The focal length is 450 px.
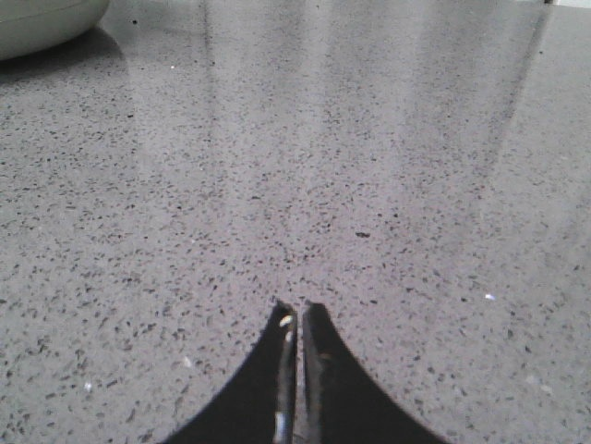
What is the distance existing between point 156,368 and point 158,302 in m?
0.027

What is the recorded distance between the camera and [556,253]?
19.9cm

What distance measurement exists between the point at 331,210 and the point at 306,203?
0.52 inches

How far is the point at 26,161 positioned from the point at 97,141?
0.118 ft

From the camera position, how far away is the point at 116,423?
0.431 ft

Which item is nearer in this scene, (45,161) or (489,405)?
(489,405)

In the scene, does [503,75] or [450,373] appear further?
[503,75]

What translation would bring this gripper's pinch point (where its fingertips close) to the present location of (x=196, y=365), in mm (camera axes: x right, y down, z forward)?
(-34, 18, 30)

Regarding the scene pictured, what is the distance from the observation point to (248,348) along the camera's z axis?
0.504ft

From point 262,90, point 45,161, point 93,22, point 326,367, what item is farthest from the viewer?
point 93,22

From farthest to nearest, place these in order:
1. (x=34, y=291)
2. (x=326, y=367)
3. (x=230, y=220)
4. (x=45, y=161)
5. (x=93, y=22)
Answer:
(x=93, y=22) > (x=45, y=161) > (x=230, y=220) > (x=34, y=291) > (x=326, y=367)

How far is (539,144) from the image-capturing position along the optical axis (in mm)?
275

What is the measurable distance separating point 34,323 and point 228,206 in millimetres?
90

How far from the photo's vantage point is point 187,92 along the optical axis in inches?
12.08

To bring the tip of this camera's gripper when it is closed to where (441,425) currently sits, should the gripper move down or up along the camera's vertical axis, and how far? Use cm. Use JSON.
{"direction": "down", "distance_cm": 3.2}

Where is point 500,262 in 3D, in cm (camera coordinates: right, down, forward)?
(8.5, 2.1, 19.3)

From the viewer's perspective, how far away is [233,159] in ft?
0.800

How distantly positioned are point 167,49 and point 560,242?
12.28 inches

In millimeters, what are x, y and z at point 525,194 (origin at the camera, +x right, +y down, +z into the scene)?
(116, -9, 233)

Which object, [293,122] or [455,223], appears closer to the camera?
[455,223]

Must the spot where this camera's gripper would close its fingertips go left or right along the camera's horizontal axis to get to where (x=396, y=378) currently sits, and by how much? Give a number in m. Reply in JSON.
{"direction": "right", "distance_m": 0.031}

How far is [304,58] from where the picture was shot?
369 millimetres

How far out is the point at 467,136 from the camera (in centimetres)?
27.9

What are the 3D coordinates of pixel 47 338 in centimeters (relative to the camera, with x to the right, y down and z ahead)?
(-8.4, 4.2, 15.2)

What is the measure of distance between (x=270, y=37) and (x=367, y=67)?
10.0cm

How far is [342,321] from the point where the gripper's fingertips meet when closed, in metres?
0.050

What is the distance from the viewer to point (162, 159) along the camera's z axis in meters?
0.240
